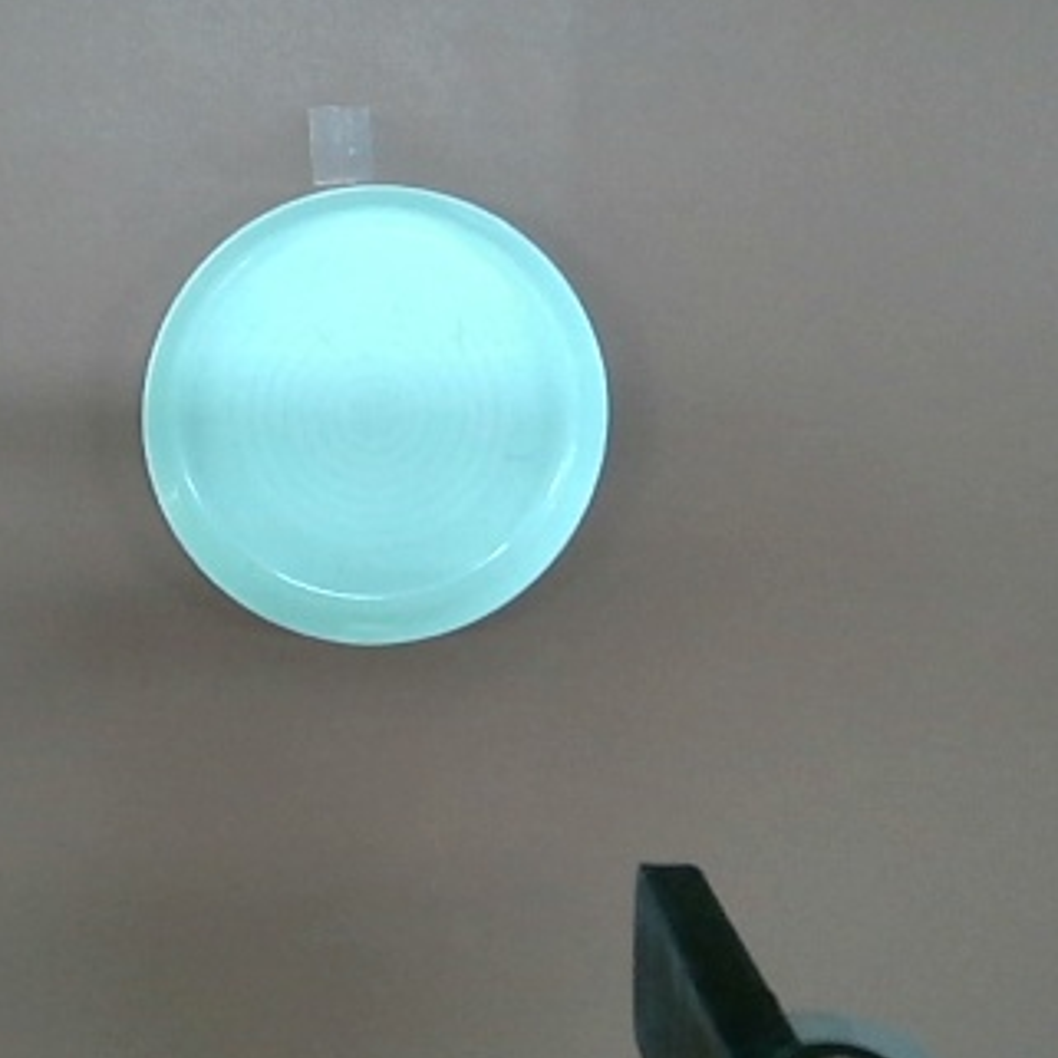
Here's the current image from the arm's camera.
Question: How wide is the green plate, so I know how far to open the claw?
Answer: 18.4 cm.

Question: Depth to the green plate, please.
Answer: 51.7 cm.

